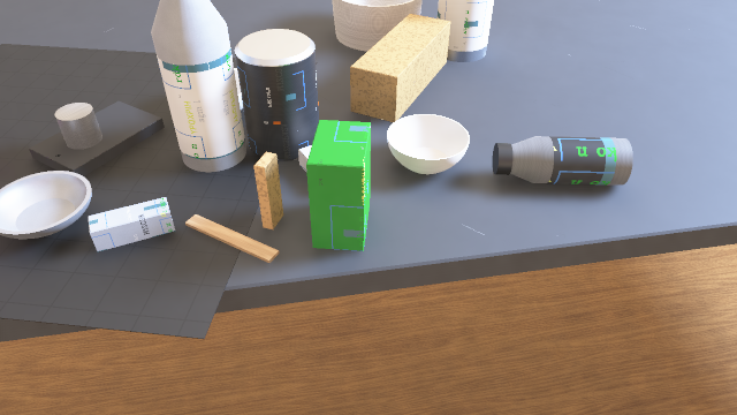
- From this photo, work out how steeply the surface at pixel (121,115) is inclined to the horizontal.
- 0°
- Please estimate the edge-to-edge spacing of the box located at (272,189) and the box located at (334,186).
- 3.3 centimeters
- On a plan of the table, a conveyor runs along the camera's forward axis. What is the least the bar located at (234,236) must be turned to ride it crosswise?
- 30°
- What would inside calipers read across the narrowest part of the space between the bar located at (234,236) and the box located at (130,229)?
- 0.9 centimeters
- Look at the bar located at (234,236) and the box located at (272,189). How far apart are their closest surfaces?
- 1.9 centimeters
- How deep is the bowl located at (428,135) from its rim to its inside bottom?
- 2.9 centimeters
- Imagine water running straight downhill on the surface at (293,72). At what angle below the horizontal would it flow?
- 90°
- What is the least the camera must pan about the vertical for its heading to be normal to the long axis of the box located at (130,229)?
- 24°
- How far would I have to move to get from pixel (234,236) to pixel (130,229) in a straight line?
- 8.4 centimeters
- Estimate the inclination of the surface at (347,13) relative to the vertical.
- 3°
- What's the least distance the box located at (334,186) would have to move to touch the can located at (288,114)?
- 6.8 centimeters
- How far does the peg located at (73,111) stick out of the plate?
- 3.3 centimeters
